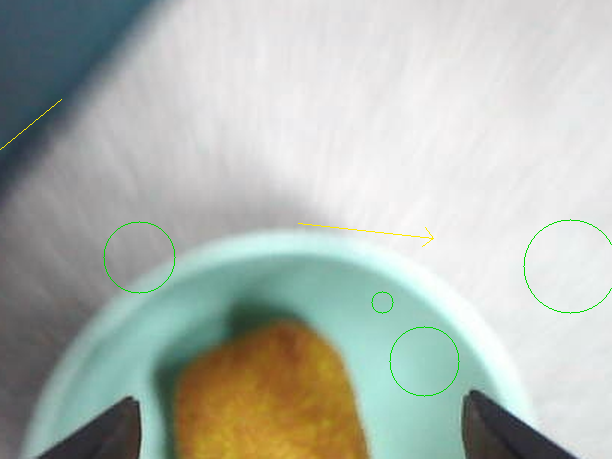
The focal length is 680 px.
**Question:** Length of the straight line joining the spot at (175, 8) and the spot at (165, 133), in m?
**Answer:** 0.043m.

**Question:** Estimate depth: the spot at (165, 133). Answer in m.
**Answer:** 0.221m.

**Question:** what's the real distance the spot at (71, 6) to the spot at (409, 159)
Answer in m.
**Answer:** 0.120m.

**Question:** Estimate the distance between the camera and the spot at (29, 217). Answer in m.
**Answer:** 0.210m.

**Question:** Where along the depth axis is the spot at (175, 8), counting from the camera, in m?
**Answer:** 0.228m.

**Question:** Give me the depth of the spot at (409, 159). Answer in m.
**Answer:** 0.232m.

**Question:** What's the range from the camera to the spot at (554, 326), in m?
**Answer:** 0.229m.

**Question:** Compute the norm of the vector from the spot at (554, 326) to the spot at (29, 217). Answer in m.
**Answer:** 0.174m.

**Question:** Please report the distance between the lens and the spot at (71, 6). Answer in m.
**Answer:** 0.218m.

